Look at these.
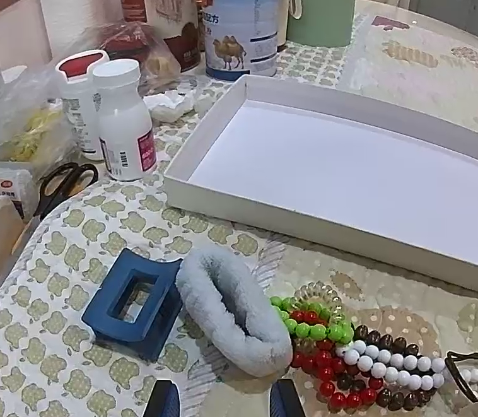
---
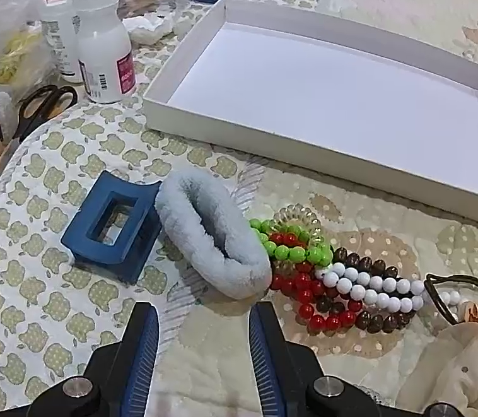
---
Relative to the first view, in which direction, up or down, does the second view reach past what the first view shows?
down

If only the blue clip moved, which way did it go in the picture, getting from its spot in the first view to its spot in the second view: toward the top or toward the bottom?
toward the top

